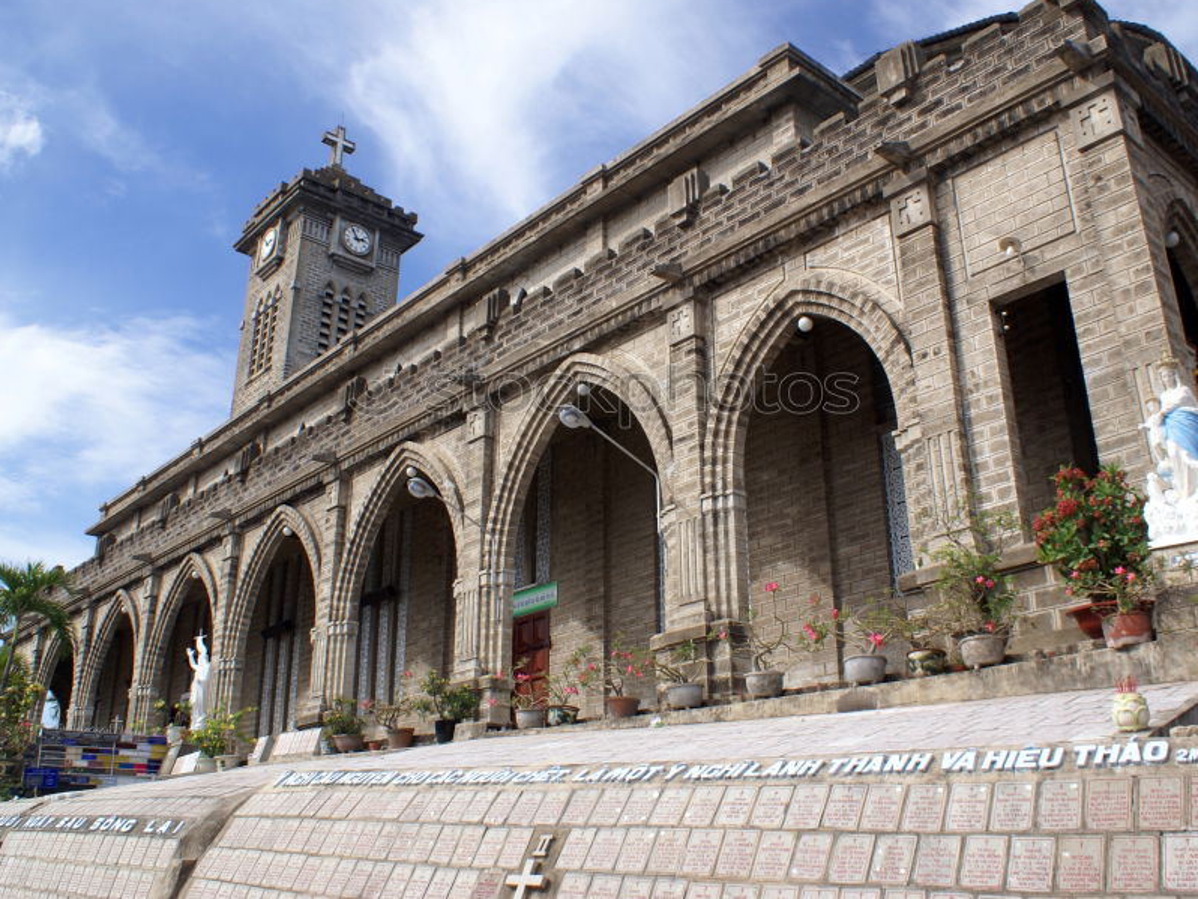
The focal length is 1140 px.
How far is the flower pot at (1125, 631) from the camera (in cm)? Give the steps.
Edges: (1103, 629), (1153, 629)
True span ≈ 35.1 cm
Span in the image = 1153 − 1103 = 50 px
Distance = focal length × true span ÷ span in the image = 1140 × 35.1 ÷ 50 = 800.3 cm
